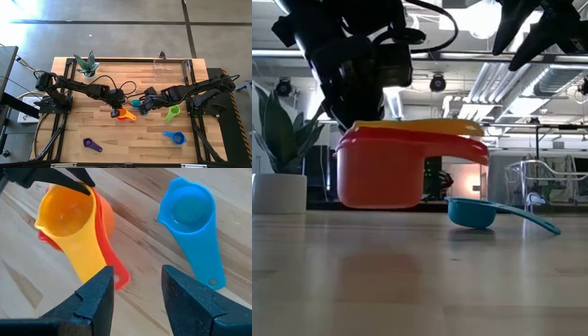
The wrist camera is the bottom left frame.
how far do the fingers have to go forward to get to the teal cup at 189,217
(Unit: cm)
Along the tool axis, the teal cup at 189,217 sits beyond the tool tip by 15 cm.
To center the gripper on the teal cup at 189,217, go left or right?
With the gripper as reference, the teal cup at 189,217 sits to the right.
